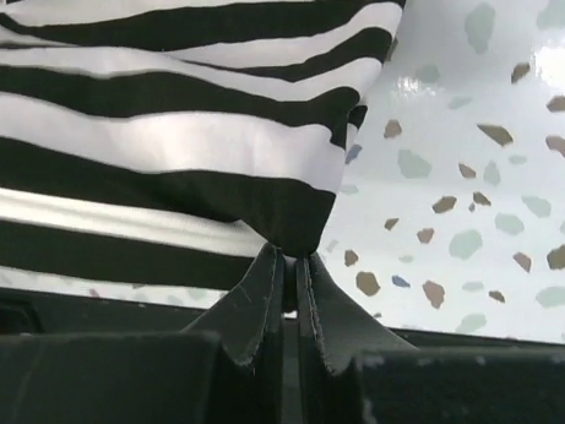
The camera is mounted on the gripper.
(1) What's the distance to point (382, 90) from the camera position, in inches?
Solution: 9 inches
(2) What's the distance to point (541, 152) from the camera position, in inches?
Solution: 9 inches
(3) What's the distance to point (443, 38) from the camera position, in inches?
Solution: 9 inches
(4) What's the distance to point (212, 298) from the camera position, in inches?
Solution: 14 inches
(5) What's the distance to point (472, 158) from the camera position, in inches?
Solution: 10 inches
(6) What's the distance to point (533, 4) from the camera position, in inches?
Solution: 8 inches
